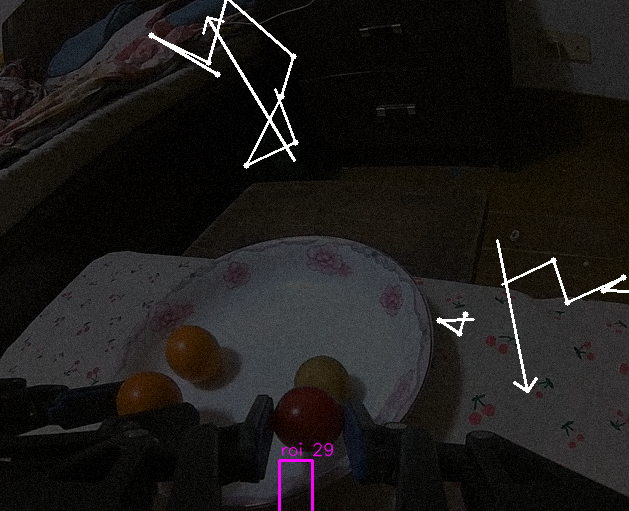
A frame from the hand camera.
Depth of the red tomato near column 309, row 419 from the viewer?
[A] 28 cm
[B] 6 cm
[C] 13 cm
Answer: C
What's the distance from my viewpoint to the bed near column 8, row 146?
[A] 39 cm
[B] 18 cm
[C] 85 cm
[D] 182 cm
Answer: A
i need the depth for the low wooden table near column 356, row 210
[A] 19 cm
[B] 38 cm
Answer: B
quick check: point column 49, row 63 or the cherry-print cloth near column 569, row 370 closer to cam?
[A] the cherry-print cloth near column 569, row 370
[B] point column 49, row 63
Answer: A
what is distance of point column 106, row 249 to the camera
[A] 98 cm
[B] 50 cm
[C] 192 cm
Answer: B
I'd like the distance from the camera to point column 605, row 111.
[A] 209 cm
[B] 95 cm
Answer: B
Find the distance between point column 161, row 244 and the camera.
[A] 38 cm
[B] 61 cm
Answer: B
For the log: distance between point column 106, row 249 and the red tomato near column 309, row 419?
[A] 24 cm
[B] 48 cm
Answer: B
